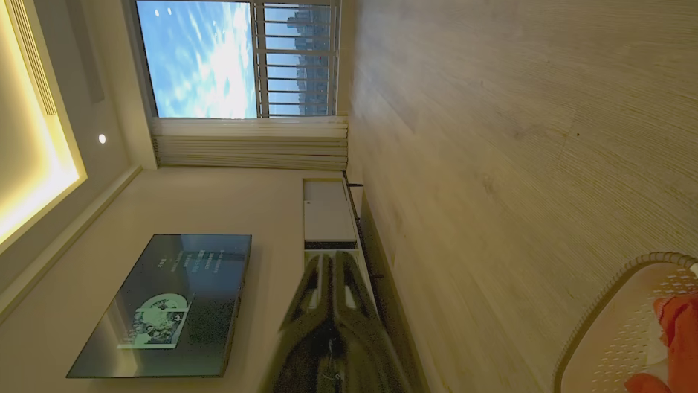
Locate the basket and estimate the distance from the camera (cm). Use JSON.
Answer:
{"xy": [598, 353], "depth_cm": 49.2}

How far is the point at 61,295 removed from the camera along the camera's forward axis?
7.694 feet

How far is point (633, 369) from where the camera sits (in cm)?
49.7

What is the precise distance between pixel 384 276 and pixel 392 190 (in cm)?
57.8

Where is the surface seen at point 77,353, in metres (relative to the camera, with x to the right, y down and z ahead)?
(-1.500, 0.868, 1.932)

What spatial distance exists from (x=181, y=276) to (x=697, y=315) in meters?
2.50

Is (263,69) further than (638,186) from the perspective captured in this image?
Yes

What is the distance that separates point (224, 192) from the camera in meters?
3.75

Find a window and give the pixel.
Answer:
(203, 33)

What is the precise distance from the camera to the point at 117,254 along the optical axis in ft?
9.05

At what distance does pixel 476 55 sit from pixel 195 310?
1.94 meters

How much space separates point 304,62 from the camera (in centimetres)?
420.8

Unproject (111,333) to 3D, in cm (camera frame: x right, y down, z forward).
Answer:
(-129.7, 74.6, 192.6)

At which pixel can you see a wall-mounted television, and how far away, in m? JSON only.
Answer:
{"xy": [174, 309], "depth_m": 2.098}

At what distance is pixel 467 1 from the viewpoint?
46.44 inches

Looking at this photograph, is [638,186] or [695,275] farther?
[638,186]

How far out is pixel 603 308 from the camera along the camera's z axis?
456 mm

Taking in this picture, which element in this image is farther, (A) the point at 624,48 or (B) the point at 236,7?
(B) the point at 236,7

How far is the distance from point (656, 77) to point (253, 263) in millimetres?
2506

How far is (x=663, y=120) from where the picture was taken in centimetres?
54.0
